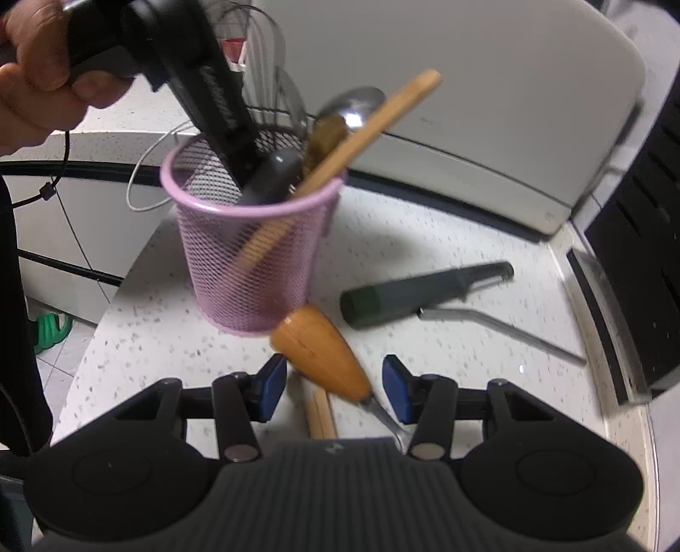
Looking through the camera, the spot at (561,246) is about 30.8 centimeters away.
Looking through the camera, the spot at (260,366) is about 17.6 centimeters away.
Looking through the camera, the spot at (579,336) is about 24.3 centimeters away.
